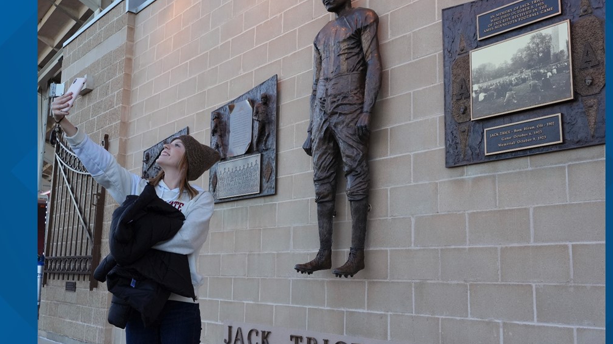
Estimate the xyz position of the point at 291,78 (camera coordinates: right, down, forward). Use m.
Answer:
(-0.12, -0.71, 4.49)

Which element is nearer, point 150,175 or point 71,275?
point 150,175

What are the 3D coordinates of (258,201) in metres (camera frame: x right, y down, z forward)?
(-0.38, 0.23, 4.62)

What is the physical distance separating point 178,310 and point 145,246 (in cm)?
26

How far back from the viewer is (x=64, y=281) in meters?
7.35

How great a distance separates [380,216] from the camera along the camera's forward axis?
358 centimetres

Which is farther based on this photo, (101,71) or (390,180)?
(101,71)

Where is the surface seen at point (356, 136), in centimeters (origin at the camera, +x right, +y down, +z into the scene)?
(30, -22, 360)

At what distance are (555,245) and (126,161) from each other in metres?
5.08

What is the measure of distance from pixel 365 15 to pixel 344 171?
1.01 m

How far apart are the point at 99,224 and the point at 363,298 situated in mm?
4155

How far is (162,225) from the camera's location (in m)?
2.01

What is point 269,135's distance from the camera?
4565 mm

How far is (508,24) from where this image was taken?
3034 mm

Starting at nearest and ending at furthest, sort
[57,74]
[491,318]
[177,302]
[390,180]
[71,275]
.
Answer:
[177,302]
[491,318]
[390,180]
[71,275]
[57,74]

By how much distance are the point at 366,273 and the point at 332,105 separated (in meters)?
1.07

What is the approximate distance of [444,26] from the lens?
338cm

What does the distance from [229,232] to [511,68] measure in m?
2.77

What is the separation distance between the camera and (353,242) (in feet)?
11.6

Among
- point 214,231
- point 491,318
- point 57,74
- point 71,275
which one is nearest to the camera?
point 491,318

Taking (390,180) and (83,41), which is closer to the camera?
(390,180)

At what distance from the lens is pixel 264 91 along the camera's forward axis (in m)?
4.67

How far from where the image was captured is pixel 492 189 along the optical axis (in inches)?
119
